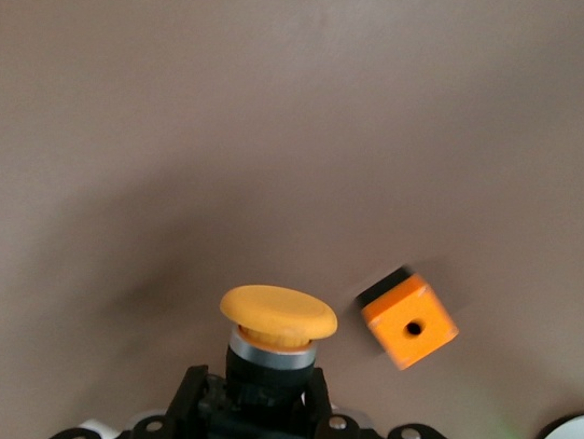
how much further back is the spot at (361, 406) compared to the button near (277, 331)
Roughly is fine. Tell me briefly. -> Looks like 17 inches.
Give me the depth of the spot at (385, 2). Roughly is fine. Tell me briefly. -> I'd estimate 17 inches.
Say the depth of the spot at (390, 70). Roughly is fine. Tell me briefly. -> It's 17 inches away.
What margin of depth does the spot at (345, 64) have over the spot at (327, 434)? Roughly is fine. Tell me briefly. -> Looks like 13 inches.
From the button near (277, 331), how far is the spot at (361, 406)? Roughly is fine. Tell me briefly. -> About 19 inches, straight-line.
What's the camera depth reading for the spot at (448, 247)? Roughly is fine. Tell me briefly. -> About 20 inches from the camera.
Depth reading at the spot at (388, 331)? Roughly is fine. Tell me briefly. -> 18 inches or so.
